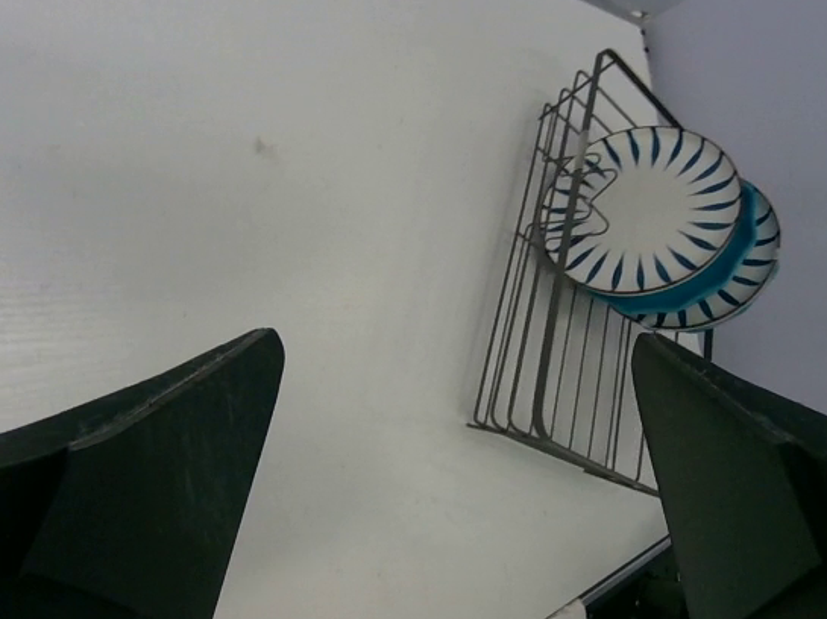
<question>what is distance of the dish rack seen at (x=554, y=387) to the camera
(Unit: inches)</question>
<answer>Estimated at 24.3in.</answer>
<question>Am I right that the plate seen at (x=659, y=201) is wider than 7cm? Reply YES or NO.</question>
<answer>YES</answer>
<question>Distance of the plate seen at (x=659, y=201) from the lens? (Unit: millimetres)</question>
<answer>The plate seen at (x=659, y=201) sits about 602mm away.</answer>
